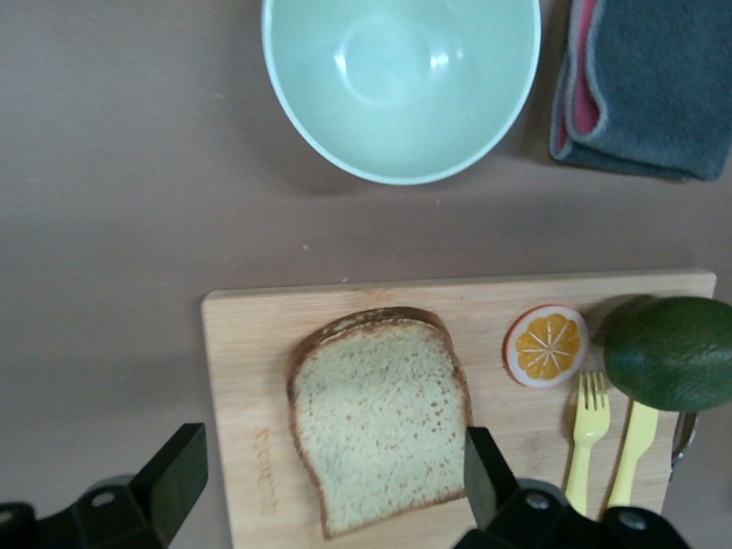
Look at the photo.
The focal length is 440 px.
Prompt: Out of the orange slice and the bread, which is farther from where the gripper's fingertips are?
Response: orange slice

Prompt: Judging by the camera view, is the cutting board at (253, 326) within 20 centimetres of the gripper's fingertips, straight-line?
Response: Yes

